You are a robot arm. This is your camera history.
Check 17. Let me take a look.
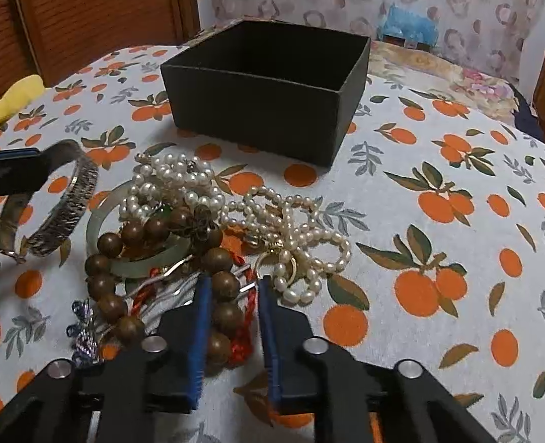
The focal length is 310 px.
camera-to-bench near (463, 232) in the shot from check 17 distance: 168 mm
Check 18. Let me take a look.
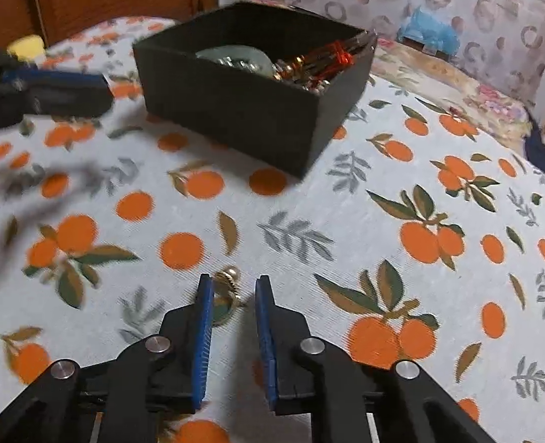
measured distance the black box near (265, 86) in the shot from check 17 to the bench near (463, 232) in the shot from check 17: 151 mm
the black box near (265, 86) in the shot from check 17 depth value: 172 mm
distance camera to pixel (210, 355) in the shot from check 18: 116 mm
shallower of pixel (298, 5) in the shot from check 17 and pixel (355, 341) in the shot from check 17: Pixel (355, 341) in the shot from check 17
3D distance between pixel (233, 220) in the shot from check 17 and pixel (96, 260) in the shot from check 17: 76 mm
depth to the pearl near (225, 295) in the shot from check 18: 132 mm
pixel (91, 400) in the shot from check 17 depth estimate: 59 mm
